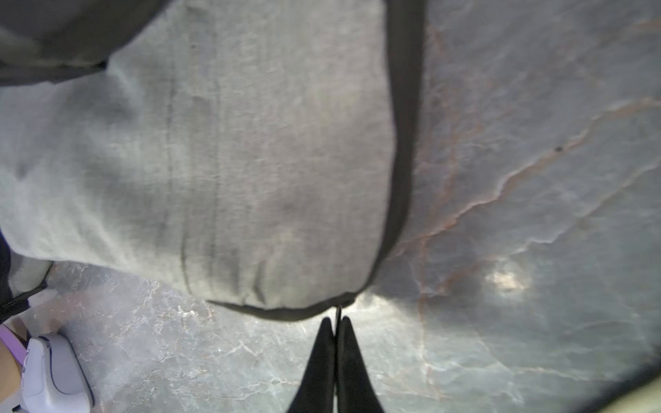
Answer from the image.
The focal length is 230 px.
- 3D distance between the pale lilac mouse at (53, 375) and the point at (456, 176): 437 mm
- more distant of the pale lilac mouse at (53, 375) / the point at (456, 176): the pale lilac mouse at (53, 375)
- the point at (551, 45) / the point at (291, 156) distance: 89 mm
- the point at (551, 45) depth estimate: 71 mm
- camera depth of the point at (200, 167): 91 mm
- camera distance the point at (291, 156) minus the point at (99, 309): -135 mm
